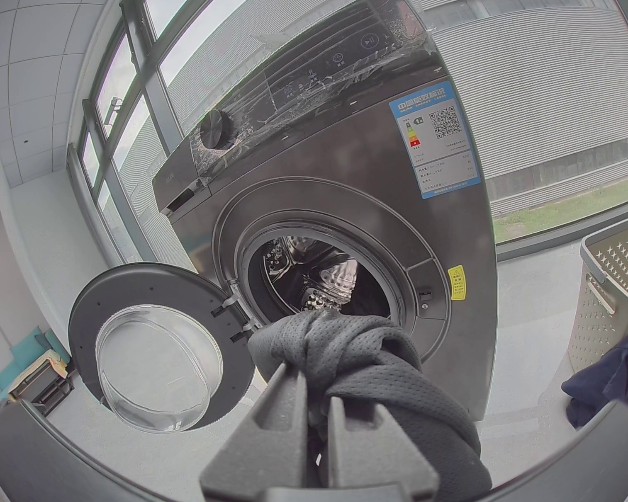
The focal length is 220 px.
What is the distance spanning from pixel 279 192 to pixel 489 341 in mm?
398

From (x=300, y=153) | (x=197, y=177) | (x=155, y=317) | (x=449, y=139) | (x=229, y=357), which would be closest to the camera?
(x=449, y=139)

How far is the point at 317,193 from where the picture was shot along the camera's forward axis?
0.276 m

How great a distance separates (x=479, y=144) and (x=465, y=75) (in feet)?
0.992

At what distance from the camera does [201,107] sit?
1.126 metres

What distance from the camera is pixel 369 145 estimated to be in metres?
0.215

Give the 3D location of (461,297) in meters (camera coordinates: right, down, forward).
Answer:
(0.199, 0.066, 0.255)

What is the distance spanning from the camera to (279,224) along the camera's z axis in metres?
0.327

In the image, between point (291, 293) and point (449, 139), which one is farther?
point (291, 293)

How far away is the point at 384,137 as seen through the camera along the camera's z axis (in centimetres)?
20.4

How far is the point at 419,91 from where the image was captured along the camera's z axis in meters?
0.166

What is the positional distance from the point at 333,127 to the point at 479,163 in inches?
6.47

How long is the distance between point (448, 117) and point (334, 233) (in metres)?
0.195

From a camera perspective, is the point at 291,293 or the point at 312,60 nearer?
the point at 312,60

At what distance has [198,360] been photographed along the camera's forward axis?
38.7cm

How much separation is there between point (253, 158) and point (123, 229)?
2.992m

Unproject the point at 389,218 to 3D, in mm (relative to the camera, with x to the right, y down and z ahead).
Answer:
(92, -39, 252)

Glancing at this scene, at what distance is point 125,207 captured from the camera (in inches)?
79.36

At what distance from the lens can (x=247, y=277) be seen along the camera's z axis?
427 mm

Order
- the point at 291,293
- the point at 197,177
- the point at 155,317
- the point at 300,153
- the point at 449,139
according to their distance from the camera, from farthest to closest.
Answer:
the point at 291,293 → the point at 155,317 → the point at 197,177 → the point at 300,153 → the point at 449,139

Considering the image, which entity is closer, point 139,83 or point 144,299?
point 144,299

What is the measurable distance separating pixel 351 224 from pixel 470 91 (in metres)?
0.921

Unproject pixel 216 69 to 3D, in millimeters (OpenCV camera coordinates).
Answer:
(-595, -1086, 963)
